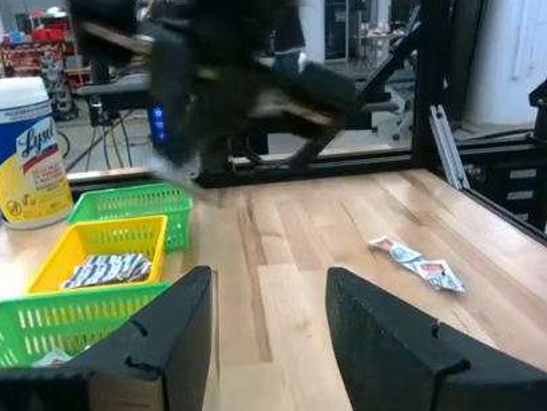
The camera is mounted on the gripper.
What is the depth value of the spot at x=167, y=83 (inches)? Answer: 9.7
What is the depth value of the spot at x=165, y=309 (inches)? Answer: 3.0
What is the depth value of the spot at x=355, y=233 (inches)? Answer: 23.9
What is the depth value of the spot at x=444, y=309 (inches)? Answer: 17.6
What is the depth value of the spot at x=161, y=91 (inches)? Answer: 9.7
